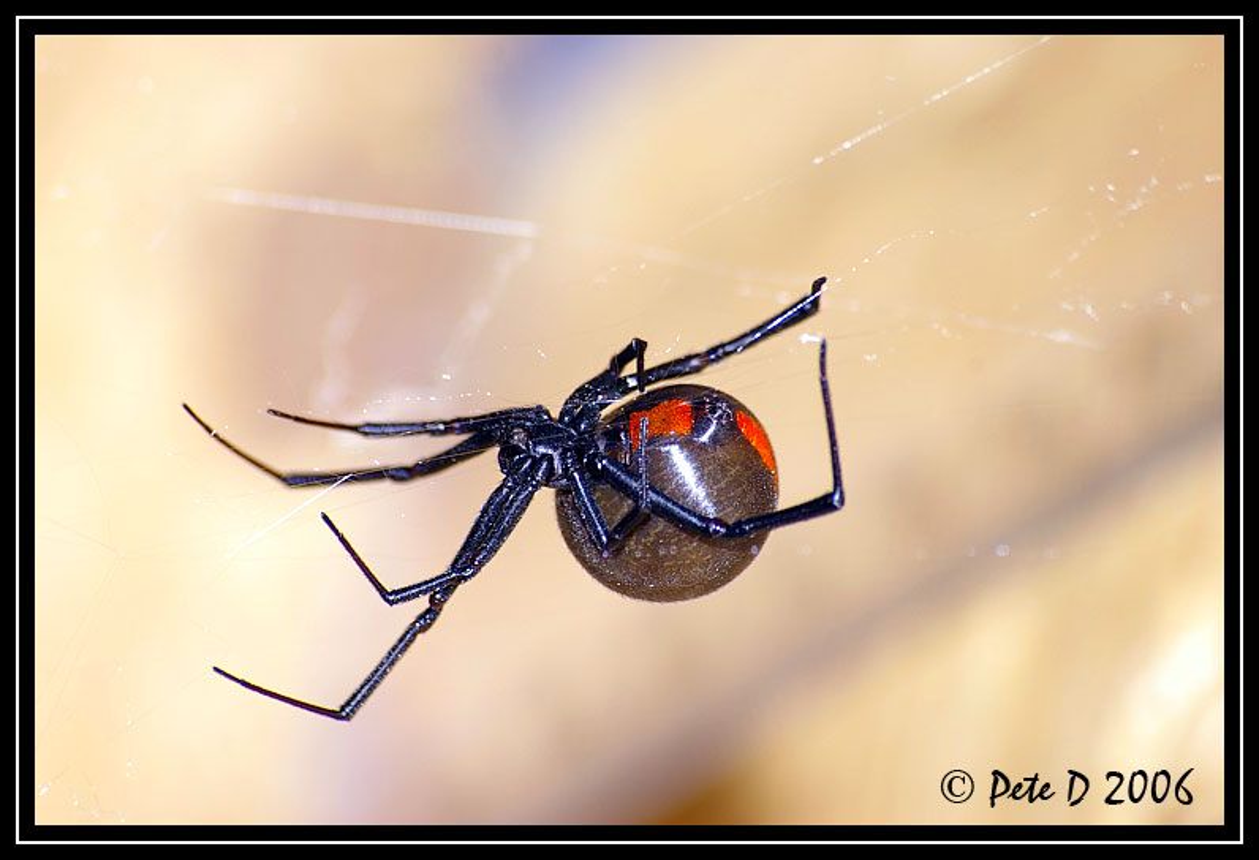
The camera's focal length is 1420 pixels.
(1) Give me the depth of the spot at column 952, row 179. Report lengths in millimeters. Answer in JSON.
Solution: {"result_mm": 85}
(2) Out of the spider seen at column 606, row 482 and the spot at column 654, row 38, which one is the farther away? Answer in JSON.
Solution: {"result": "spot at column 654, row 38"}
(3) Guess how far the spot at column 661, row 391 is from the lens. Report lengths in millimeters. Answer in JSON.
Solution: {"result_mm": 57}
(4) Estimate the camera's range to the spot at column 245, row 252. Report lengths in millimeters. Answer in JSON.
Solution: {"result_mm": 85}
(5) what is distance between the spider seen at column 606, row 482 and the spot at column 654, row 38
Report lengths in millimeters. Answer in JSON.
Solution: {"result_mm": 40}
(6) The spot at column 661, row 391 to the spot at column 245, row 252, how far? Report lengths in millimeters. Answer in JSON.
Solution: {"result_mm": 38}
